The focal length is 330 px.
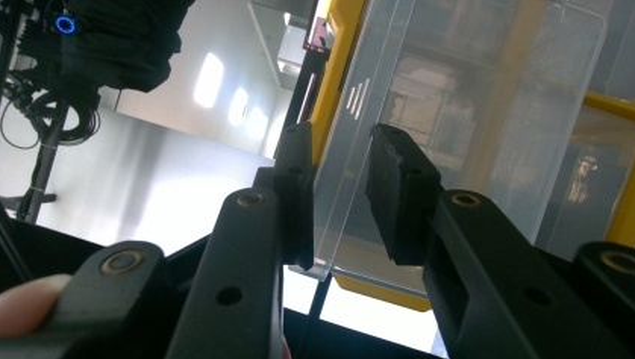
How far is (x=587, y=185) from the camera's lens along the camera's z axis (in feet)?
0.625

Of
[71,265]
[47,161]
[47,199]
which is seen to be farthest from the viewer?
[47,199]

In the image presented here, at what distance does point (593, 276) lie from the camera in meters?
0.064

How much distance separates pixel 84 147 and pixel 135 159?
0.252 m

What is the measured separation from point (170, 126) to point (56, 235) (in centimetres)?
73.4

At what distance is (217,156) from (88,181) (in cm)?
60.6

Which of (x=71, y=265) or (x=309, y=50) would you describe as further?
(x=309, y=50)

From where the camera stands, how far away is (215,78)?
5.576 feet

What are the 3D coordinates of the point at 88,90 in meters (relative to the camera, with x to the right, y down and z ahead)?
(-0.964, -0.377, 1.378)

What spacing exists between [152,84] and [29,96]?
0.452m

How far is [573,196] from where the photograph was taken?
0.627ft

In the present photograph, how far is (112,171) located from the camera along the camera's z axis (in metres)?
1.512

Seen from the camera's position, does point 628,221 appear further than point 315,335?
No

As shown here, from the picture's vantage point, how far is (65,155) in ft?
4.986

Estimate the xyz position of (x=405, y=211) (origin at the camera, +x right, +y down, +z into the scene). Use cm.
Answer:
(2.3, 0.8, 8.8)

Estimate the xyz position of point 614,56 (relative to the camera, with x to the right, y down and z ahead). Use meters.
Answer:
(0.172, -0.071, 0.189)

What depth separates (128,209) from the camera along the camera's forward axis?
4.941ft

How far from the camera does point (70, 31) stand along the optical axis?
4.085ft

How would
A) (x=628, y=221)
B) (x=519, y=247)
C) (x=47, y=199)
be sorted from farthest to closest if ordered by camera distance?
(x=47, y=199) → (x=628, y=221) → (x=519, y=247)

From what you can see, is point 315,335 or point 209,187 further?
point 209,187

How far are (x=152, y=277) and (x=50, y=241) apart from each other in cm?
138.7

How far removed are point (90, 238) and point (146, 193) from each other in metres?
0.341

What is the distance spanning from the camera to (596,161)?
19.0 cm
